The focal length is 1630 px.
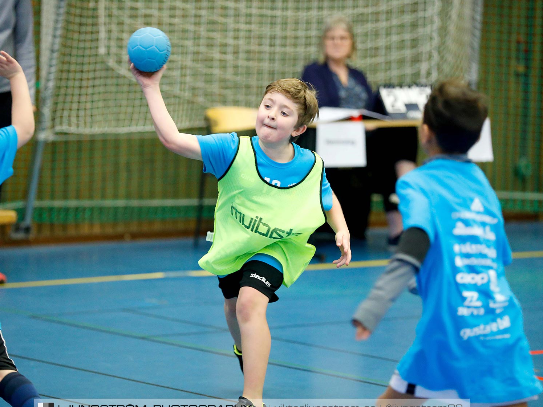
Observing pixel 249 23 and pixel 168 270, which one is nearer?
pixel 168 270

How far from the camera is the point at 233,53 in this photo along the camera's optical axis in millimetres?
14852

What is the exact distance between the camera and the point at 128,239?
14.5 meters

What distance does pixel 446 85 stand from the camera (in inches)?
160

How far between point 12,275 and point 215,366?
4.35m

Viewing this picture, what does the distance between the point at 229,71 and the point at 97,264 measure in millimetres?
3599

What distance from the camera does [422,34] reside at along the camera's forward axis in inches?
614

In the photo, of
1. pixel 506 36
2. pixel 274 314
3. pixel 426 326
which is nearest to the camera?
pixel 426 326

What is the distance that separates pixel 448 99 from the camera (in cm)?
399

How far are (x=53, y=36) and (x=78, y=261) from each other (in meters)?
1.86

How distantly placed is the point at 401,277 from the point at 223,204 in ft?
5.79

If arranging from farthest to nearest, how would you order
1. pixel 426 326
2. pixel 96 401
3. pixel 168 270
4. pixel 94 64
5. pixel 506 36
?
pixel 506 36 > pixel 94 64 > pixel 168 270 > pixel 96 401 > pixel 426 326

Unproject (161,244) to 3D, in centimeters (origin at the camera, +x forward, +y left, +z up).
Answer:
(1407, 95, -36)

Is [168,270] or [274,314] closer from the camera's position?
[274,314]

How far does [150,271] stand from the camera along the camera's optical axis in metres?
11.2

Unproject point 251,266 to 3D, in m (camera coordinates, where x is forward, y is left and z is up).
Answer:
(5.34, 0.07, -0.21)

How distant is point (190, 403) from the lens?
5.47 m

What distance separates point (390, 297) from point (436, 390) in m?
0.30

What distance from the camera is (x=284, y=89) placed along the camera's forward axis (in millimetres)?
5422

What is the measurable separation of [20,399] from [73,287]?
218 inches

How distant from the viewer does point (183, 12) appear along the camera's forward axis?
1425 centimetres

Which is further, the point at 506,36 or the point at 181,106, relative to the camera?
the point at 506,36

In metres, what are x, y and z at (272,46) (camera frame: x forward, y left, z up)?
(15.18, -0.01, 1.46)
